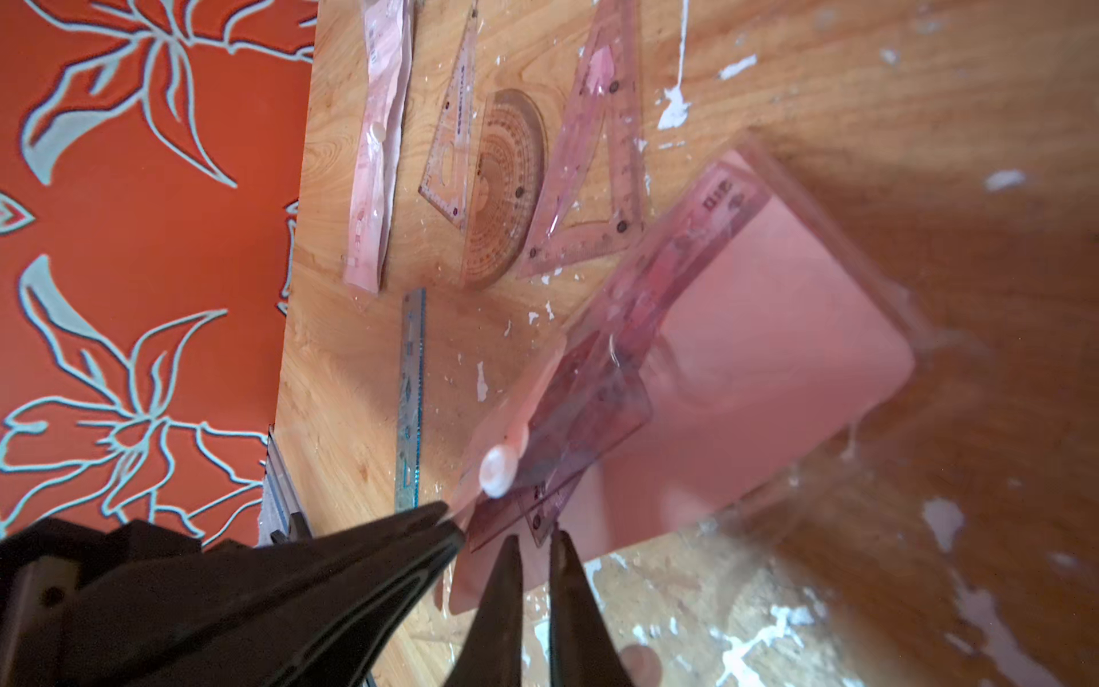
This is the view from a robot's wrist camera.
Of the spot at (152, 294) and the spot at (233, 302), the spot at (152, 294) is higher.
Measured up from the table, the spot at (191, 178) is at 11.2 centimetres.
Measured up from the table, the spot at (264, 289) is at 2.3 centimetres.
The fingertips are 5.1 centimetres off the table.
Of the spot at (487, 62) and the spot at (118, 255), the spot at (118, 255) is higher.
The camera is 12.0 centimetres above the table.
